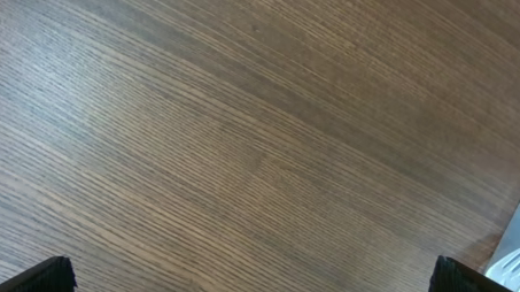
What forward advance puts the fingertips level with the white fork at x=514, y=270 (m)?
0.148 m
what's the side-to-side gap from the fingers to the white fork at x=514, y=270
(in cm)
right 20.7 cm
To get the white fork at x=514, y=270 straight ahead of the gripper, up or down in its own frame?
down
